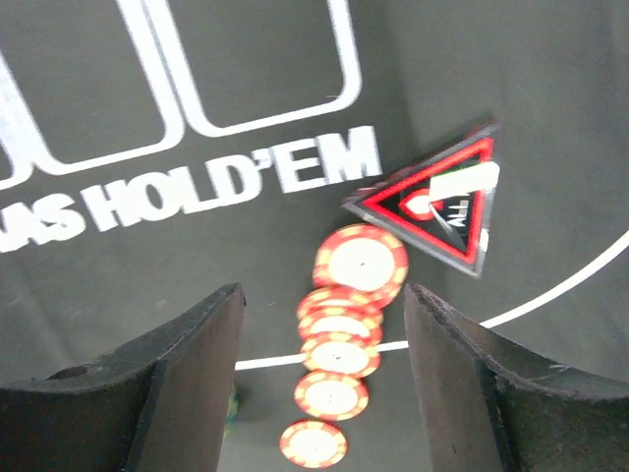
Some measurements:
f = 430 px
1. distance camera the spot at pixel column 191, row 442
I need it in centimeters.
9.3
2. distance camera the spot at pixel column 118, row 362
I need it in centimeters.
8.1
3. distance camera the spot at pixel column 527, row 162
I need it in centimeters.
17.8
4. distance camera the spot at pixel column 327, row 182
I need it in centimeters.
19.1
5. distance camera the spot at pixel column 84, row 248
I need it in centimeters.
22.0
6. distance camera the spot at pixel column 317, row 312
I need it in centimeters.
20.6
7. Distance of the spot at pixel column 31, row 76 from the lens (centimeters)?
18.5
